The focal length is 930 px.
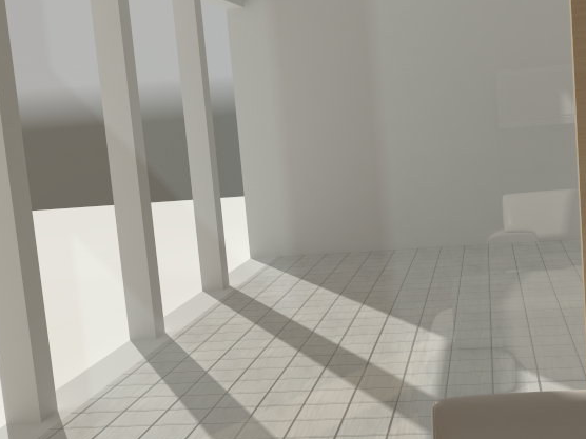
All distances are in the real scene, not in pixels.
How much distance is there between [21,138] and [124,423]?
101 cm

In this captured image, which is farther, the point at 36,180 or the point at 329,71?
the point at 36,180

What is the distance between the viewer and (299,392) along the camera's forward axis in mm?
3046

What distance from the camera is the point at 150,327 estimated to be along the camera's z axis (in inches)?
123

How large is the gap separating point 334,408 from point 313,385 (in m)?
0.10

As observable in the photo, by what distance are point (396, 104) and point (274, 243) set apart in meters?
0.59

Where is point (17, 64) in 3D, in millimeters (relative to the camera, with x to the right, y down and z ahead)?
(-885, -498, 3096)

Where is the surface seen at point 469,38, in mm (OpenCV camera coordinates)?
(532, -546, 2798)

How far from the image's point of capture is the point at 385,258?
2.93m

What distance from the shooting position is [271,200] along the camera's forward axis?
298 cm

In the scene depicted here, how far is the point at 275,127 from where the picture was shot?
295cm

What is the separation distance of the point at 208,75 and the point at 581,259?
4.25ft

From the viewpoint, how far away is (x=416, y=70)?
2.84 metres

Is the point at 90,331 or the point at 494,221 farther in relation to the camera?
the point at 90,331

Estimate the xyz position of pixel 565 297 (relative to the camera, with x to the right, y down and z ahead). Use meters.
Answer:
(0.84, 0.24, 2.84)

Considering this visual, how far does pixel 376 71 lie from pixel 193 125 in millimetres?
609

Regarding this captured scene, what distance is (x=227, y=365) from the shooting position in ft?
10.1

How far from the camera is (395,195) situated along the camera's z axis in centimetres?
290

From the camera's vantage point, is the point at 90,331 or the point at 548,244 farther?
the point at 90,331

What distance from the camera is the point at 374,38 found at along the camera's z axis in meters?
2.86

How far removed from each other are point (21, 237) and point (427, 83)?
4.69 ft
